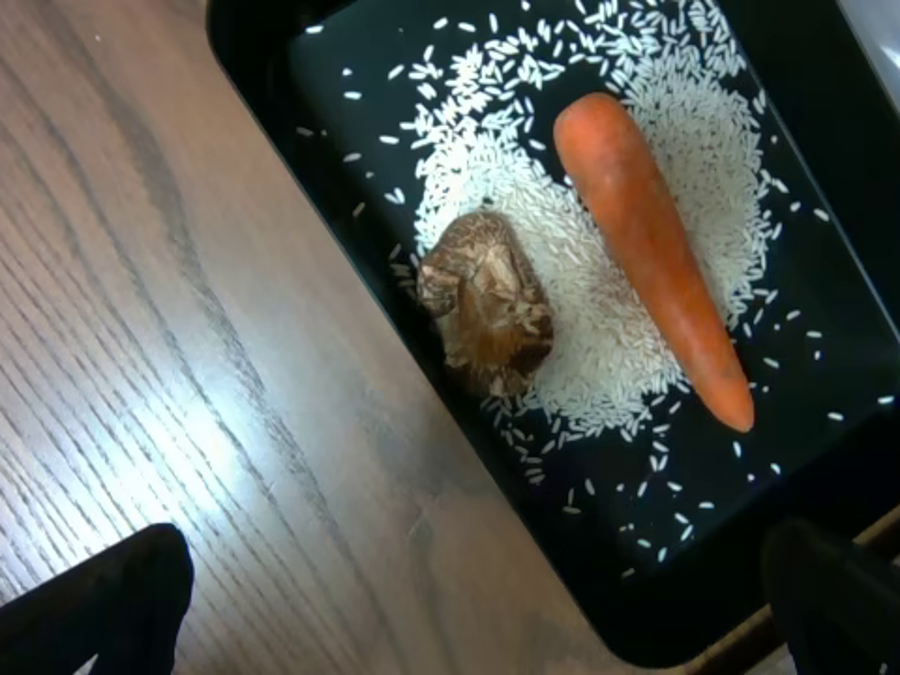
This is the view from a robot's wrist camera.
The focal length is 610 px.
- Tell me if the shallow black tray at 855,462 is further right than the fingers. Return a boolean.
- True
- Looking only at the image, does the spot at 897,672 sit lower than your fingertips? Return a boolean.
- True.
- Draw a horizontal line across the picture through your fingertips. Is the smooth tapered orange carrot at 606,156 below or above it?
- In the picture, the smooth tapered orange carrot at 606,156 is above the fingertips.
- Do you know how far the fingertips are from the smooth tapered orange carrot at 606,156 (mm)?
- I estimate 156 mm.
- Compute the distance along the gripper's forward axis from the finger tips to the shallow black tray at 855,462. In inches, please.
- Something like 5.1 in.
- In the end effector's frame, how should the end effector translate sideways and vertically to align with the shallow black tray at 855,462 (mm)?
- Shift 155 mm right and 83 mm down.
